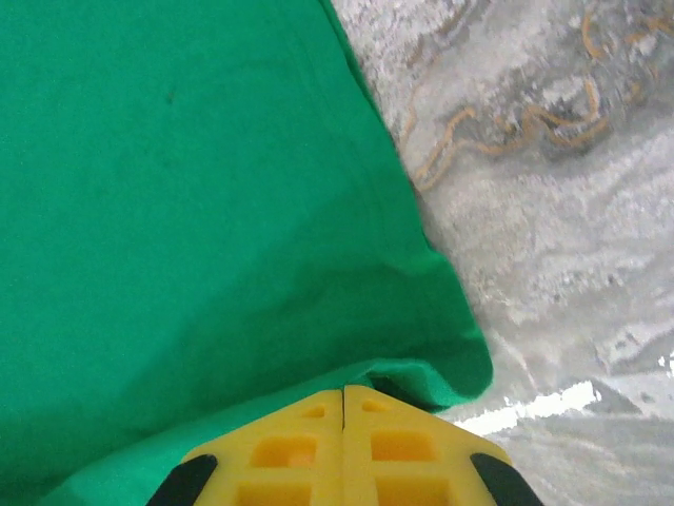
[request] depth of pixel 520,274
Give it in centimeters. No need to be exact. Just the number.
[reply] 14
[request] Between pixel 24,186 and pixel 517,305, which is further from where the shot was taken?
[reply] pixel 24,186
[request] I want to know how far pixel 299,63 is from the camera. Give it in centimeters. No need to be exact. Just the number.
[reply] 16
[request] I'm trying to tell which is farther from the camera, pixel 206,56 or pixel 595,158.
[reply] pixel 206,56
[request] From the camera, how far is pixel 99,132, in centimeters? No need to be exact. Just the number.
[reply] 21
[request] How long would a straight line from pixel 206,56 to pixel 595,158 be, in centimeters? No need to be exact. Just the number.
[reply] 15
